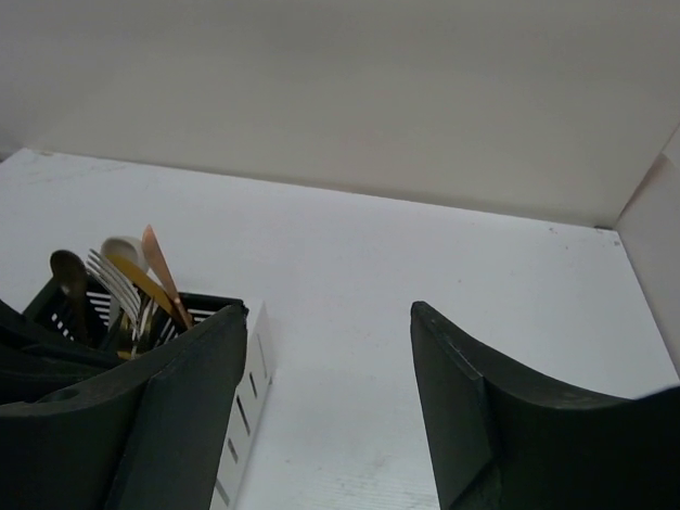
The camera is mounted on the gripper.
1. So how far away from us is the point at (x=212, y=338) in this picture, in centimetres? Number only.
11.3
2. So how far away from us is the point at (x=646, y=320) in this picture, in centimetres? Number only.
56.6
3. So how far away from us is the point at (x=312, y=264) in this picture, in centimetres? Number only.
62.1
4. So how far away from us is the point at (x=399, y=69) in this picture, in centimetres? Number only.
59.3
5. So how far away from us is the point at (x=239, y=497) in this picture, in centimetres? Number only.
39.7
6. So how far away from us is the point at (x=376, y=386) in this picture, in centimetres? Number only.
48.6
